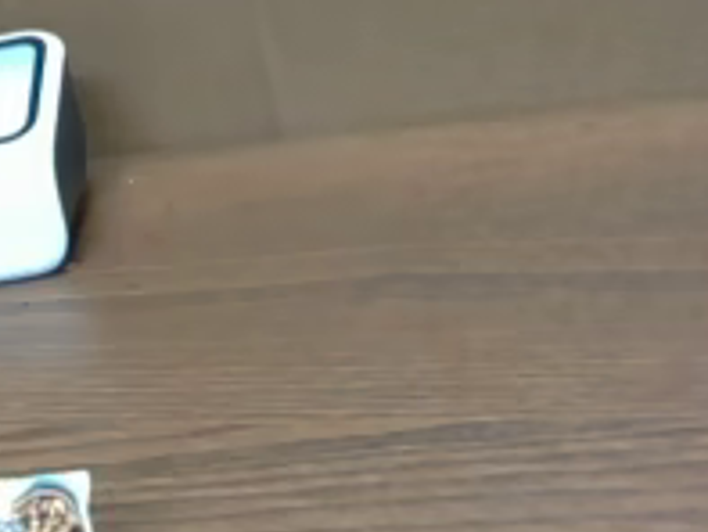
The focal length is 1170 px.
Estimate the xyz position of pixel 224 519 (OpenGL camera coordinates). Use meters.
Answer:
(-0.044, -0.082, -0.384)

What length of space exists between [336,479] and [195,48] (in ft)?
1.039

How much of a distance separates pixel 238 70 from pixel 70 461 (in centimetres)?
28.4

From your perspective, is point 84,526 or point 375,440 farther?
point 375,440

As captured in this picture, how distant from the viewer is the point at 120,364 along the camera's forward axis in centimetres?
47.1

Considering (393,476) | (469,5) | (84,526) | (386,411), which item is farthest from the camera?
(469,5)

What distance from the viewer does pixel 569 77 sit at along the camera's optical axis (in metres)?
0.613

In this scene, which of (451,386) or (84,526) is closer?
(84,526)

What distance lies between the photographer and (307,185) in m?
0.590

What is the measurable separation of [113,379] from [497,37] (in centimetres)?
27.4

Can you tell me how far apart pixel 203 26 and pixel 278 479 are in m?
0.311

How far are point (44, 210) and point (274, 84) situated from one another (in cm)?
16.5

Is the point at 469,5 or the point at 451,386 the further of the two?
the point at 469,5

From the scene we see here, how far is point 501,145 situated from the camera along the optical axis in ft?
1.956

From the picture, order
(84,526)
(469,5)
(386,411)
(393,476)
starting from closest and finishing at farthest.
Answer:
(84,526)
(393,476)
(386,411)
(469,5)

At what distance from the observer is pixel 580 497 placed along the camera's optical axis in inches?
14.67

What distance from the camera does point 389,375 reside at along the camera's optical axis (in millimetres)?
441

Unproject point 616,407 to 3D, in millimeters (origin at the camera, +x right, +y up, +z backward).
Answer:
(84, -46, -408)

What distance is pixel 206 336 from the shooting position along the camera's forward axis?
0.482 m

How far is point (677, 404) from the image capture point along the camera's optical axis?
40.6 cm

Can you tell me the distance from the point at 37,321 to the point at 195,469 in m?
0.145

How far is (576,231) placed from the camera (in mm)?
511

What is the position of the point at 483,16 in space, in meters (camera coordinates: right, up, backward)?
(0.063, 0.127, -0.602)
